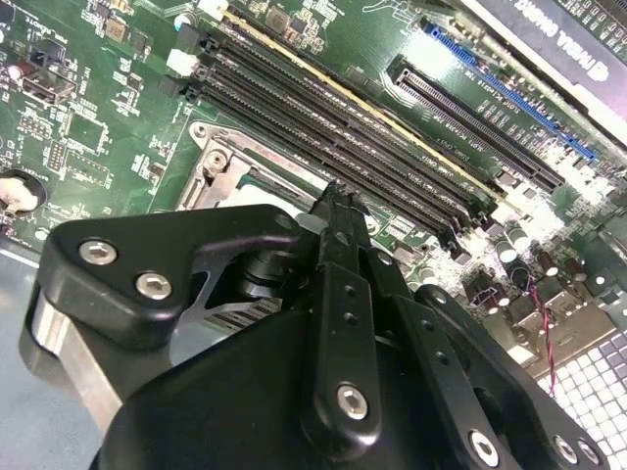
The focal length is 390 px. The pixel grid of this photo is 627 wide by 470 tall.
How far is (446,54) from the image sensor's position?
0.494 ft

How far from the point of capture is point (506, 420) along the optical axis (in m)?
0.088

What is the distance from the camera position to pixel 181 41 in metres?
0.137

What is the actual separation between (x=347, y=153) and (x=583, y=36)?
9.9 centimetres

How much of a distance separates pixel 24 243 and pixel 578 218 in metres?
0.295

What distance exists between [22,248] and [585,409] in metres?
0.303

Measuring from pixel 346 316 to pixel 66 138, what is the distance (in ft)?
0.546

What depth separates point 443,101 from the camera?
0.150 metres

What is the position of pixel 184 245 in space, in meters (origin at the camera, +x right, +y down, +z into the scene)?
(-0.027, 0.003, 0.083)

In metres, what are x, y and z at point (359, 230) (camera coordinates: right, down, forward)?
(0.017, -0.001, 0.136)

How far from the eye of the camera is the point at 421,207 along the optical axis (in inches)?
7.47

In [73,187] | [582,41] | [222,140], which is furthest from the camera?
[73,187]

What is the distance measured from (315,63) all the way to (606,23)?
4.26 inches

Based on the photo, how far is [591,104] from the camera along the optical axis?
9.1 cm

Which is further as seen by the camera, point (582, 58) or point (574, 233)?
point (574, 233)

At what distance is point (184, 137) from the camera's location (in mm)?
176

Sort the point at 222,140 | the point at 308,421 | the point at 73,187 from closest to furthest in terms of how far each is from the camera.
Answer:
1. the point at 308,421
2. the point at 222,140
3. the point at 73,187

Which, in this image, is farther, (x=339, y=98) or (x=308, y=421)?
(x=339, y=98)

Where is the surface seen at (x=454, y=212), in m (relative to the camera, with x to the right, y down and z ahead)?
(0.068, -0.010, 0.185)

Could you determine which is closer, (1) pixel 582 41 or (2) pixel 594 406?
(1) pixel 582 41

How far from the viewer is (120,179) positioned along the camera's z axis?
0.190 m

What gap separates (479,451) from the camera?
0.204 feet

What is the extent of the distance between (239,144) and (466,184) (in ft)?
0.348
